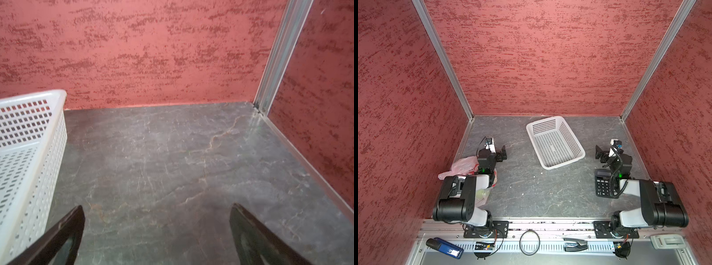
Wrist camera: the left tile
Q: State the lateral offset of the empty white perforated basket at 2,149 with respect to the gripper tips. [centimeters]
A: Maybe 36.2 centimeters left.
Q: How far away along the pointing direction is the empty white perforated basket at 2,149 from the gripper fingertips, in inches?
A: 9.4 inches in the pointing direction.
